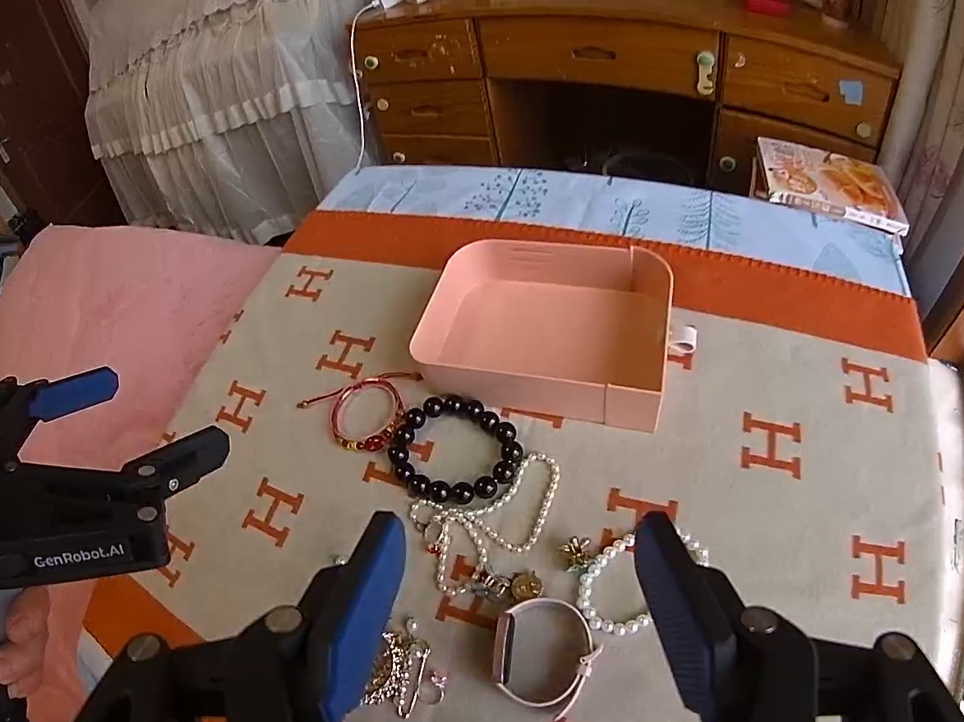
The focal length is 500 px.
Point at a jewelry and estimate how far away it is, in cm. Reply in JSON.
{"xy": [419, 485], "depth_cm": 33.1}
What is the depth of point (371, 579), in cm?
9.3
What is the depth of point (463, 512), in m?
0.321
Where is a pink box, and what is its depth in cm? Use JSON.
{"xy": [560, 330], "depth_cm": 39.7}
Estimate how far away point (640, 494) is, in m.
0.317
